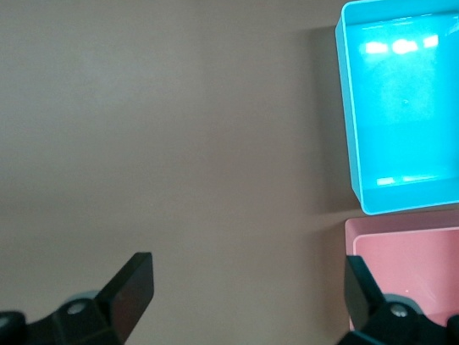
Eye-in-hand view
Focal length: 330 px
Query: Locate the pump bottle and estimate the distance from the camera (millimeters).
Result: The camera can't see the pump bottle from here.
